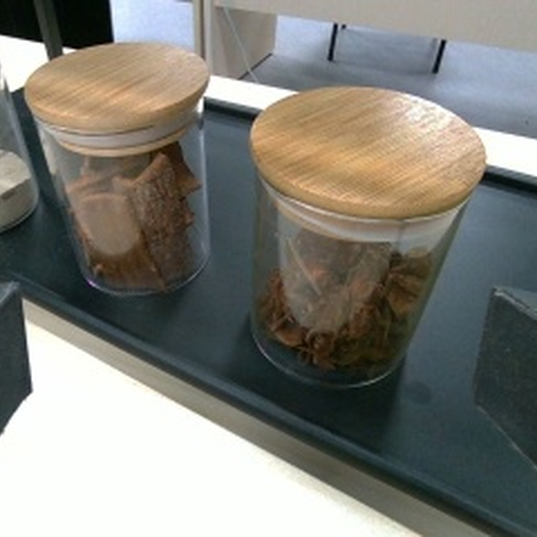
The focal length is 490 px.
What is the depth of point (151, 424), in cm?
18.5
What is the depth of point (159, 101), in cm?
16.3
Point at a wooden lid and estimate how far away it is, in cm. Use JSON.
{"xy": [363, 151], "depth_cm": 14.0}
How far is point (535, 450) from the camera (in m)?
0.075
